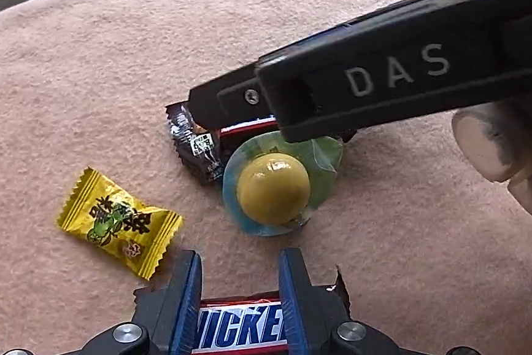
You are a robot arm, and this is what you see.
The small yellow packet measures 0.9 inches across.
